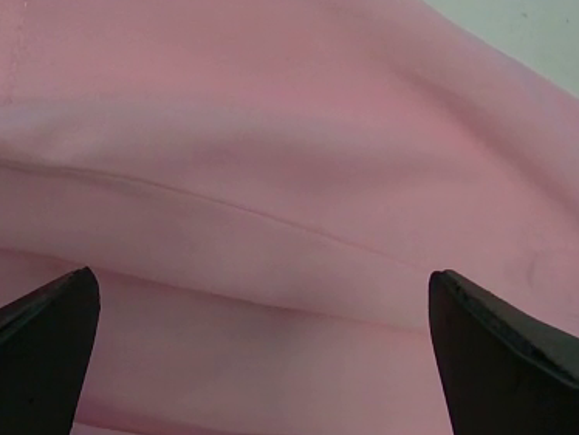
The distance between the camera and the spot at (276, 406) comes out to 8 inches.
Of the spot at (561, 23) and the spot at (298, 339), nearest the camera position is the spot at (298, 339).
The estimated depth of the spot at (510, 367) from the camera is 4 inches.
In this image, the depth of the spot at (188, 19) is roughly 8 inches.
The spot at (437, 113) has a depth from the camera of 9 inches.
